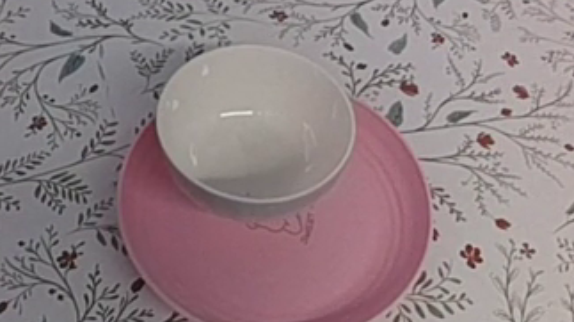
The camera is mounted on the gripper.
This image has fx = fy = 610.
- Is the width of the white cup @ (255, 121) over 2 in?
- yes
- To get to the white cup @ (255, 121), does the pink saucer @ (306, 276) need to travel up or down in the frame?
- up
